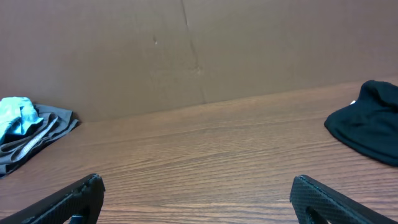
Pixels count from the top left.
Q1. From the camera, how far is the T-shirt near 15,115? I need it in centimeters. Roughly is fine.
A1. I'd estimate 59 cm.

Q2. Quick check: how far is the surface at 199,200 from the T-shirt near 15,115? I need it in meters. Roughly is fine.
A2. Close to 0.62 m.

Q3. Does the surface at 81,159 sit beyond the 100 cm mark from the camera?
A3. No

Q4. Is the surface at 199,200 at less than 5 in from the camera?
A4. No

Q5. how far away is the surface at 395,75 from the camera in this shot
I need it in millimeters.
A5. Approximately 525 mm.

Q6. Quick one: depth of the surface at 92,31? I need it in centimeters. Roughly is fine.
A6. Around 58 cm.

